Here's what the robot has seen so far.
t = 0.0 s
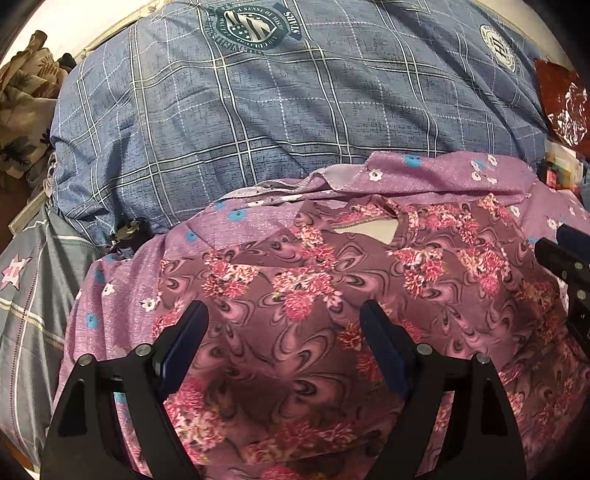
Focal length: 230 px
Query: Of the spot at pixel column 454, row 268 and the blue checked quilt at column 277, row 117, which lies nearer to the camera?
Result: spot at pixel column 454, row 268
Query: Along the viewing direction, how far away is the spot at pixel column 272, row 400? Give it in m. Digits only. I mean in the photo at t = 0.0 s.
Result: 0.112
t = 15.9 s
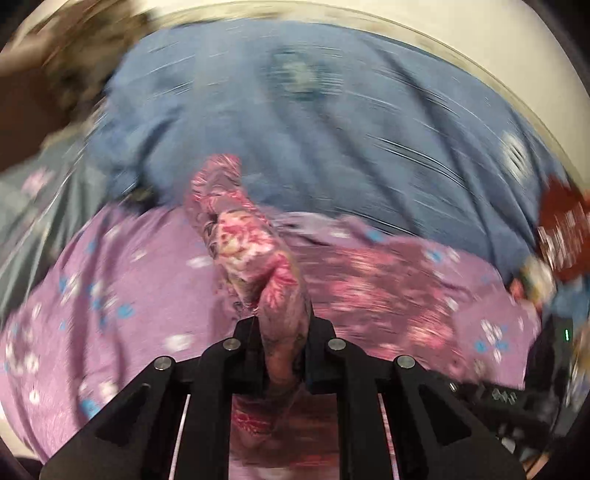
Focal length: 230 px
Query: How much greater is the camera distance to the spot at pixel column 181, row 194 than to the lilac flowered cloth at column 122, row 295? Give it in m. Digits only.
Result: 0.195
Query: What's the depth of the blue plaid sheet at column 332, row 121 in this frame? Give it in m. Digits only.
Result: 0.342
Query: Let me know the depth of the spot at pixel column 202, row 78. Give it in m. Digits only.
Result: 0.343
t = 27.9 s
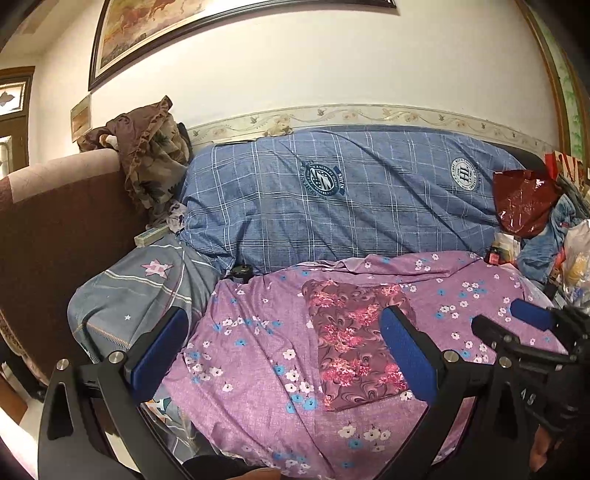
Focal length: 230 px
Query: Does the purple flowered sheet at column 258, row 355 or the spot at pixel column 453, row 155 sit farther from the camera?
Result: spot at pixel column 453, row 155
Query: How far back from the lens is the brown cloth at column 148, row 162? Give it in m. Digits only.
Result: 0.656
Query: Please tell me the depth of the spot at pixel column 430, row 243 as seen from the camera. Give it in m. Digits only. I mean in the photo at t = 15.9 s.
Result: 0.351
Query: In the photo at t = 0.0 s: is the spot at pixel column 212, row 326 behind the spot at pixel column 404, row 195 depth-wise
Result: no
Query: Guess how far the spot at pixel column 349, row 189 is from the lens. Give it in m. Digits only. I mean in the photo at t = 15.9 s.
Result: 0.371
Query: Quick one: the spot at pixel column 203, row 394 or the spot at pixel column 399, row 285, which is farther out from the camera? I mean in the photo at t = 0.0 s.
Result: spot at pixel column 399, row 285
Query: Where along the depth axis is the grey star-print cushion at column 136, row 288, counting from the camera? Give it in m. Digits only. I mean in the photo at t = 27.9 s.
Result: 0.477
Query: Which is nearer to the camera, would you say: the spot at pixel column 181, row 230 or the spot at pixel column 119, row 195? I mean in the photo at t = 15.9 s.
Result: spot at pixel column 181, row 230
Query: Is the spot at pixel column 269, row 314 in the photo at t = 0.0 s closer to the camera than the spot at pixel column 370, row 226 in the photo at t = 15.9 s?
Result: yes
